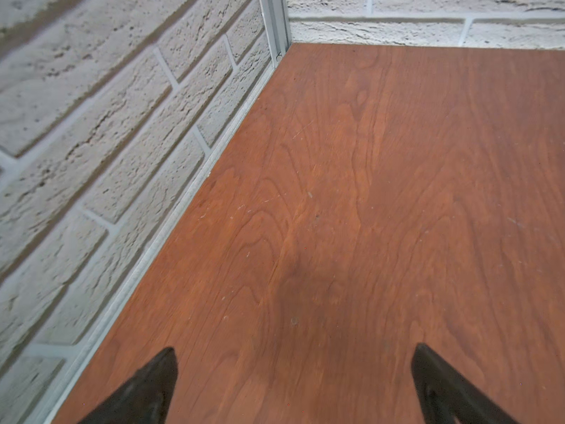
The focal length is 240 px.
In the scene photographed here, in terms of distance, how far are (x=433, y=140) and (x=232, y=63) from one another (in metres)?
0.287

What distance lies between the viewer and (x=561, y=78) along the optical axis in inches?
10.35

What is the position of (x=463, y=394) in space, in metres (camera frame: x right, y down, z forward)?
(0.052, 0.049, 0.063)

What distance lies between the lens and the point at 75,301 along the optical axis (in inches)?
9.53

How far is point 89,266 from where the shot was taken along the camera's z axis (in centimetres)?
24.5

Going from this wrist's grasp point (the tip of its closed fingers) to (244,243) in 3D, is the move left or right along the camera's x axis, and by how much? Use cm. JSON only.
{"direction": "left", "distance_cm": 4.4}

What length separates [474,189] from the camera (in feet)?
0.708

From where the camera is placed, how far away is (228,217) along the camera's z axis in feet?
0.854

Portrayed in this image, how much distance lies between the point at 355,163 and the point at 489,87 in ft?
0.650

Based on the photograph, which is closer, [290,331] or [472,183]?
[290,331]

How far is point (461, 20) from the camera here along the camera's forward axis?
1.082ft

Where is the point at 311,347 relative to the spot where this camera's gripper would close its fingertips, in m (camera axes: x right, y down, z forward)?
(0.016, 0.045, 0.085)

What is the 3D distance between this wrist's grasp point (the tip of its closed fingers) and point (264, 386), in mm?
106

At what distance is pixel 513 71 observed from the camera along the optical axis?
0.285 m

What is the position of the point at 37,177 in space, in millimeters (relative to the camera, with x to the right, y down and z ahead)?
(-183, -24, 191)

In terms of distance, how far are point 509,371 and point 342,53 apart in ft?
1.354

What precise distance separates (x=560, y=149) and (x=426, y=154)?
0.123 metres

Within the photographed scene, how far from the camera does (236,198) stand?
0.890 feet

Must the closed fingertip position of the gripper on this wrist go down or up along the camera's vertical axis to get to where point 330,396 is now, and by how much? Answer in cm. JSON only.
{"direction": "down", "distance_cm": 6.8}

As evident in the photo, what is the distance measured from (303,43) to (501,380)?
18.58 inches

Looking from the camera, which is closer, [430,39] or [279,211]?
[279,211]

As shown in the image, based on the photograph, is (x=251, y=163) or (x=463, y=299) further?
(x=251, y=163)

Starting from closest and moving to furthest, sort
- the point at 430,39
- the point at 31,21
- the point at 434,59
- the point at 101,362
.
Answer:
the point at 31,21, the point at 101,362, the point at 434,59, the point at 430,39

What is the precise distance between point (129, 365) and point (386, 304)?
218 mm

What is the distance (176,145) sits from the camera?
0.306 metres

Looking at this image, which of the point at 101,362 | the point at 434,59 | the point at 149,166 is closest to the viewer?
the point at 101,362

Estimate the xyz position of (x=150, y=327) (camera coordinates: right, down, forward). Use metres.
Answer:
(-0.117, 0.096, 0.217)
